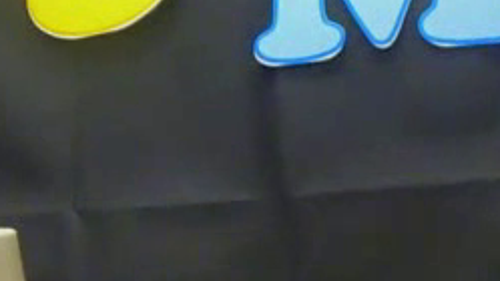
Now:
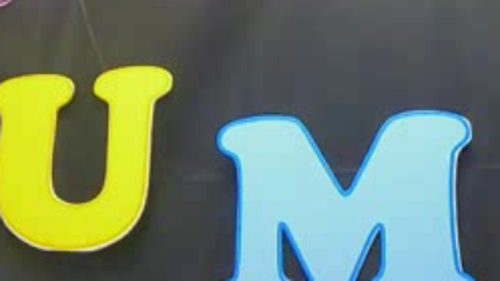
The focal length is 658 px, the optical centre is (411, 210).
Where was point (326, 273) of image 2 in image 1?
[373, 10]
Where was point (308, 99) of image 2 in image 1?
out of view
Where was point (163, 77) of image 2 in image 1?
out of view
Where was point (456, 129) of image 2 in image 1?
out of view
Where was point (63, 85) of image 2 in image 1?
out of view
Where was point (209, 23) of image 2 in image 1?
out of view
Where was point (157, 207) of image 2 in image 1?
out of view
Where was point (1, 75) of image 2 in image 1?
out of view
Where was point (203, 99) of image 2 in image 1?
out of view
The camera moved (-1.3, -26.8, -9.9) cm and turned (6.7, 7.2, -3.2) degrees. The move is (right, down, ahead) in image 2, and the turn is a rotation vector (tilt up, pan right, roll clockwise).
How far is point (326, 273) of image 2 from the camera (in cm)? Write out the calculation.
Same point in image 1: (373, 10)
Lens distortion: too large to triangulate
Depth by eye ≈ 85.4 cm
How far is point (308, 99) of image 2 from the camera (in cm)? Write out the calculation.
Same point in image 1: out of view, so can't triangulate
Depth by eye ≈ 88.1 cm
